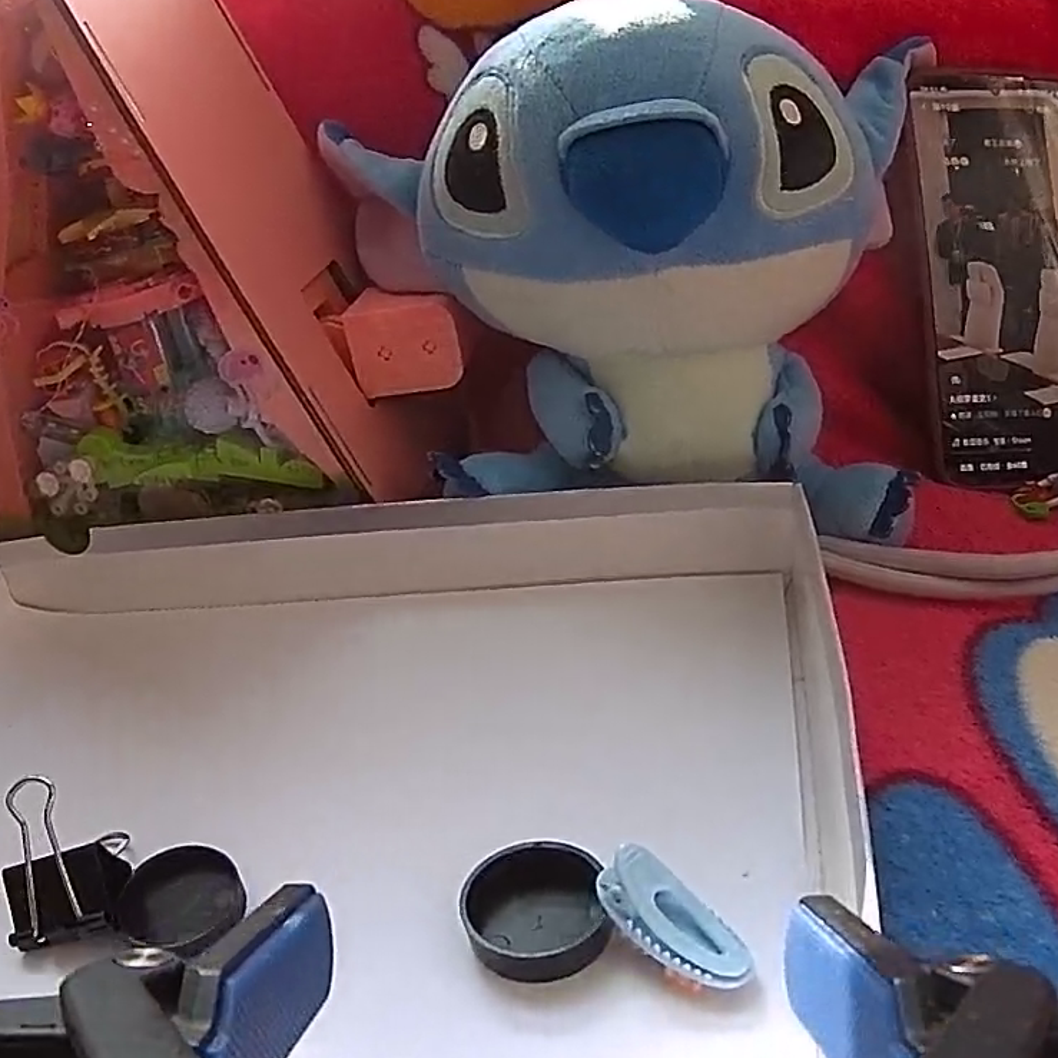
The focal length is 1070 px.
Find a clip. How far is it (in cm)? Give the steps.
Pixel: (640, 891)
Endpoints: (610, 867), (734, 988)
Size in the image = √((734 − 610)² + (988 − 867)²) = 173 px
True size ≈ 3.7 cm
Depth = focal length × true size / size in the image = 1070 × 3.7 / 173 = 22.9 cm
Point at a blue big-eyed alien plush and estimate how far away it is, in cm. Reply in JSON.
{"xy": [649, 186], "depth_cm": 28.3}
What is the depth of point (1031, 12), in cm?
33.8
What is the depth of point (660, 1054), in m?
0.209
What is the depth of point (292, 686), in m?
0.325
